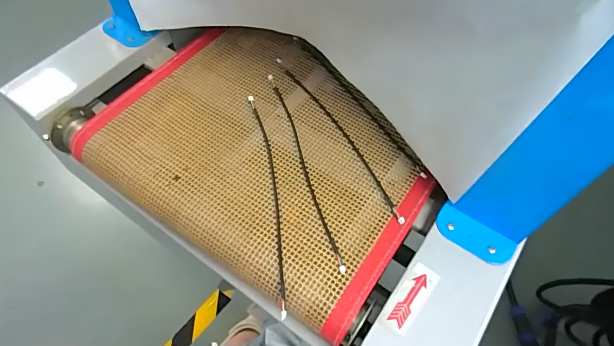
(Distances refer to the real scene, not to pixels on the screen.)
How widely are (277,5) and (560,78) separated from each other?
0.31 meters

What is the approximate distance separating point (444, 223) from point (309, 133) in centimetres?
19.3

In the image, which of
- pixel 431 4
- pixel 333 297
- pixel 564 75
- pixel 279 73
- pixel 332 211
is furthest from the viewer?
pixel 279 73

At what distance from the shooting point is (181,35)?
1.996ft

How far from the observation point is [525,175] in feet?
1.10

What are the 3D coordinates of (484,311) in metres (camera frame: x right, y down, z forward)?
(0.163, 0.127, 0.371)

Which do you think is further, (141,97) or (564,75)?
(141,97)

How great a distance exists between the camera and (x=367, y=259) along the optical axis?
403 mm

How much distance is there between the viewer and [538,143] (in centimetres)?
30.1

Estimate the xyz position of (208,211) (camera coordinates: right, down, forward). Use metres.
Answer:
(-0.109, 0.042, 0.444)

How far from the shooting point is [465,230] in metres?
0.41

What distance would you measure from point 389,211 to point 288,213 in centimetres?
11.1

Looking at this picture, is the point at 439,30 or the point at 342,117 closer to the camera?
the point at 439,30

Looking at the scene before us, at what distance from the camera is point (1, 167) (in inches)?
81.21

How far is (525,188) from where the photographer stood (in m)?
0.35

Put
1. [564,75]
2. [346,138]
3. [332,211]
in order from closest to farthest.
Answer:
[564,75] → [332,211] → [346,138]

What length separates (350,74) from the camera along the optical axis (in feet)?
1.55

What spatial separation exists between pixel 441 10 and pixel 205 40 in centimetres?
39.0

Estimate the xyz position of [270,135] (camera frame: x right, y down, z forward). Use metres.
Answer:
(-0.045, -0.047, 0.500)

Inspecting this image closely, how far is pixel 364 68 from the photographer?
449 mm

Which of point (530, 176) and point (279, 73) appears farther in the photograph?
point (279, 73)

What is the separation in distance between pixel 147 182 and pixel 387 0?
323 millimetres

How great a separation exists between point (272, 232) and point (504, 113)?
246 millimetres
